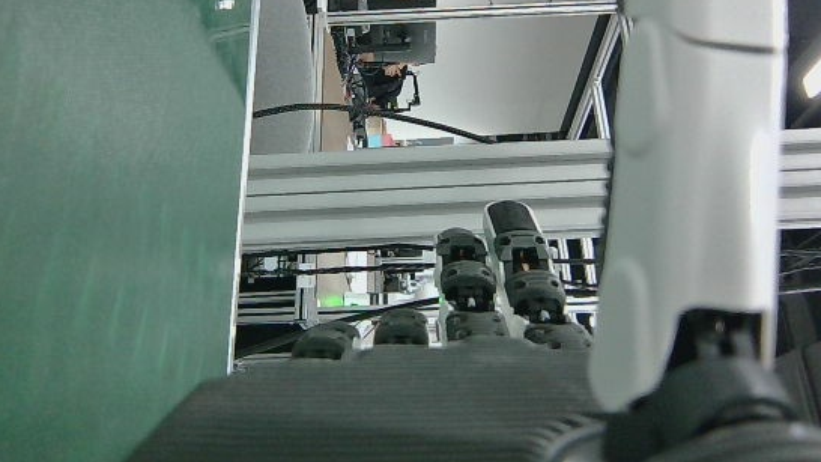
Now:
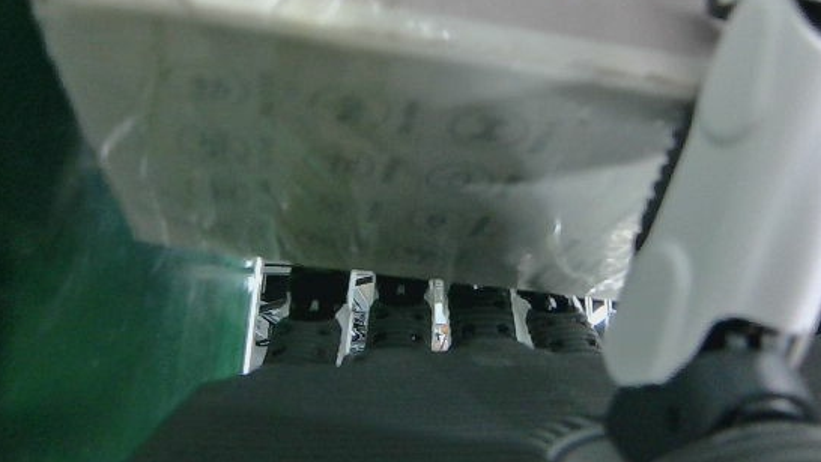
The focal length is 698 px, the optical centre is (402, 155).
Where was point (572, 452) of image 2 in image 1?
on the gripper
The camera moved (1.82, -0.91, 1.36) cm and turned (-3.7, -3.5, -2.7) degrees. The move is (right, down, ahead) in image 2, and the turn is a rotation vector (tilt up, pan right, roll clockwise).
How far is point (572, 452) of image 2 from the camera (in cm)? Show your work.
Same point in image 1: it moves with the camera, so can't triangulate
Depth by eye ≈ 7.7 cm
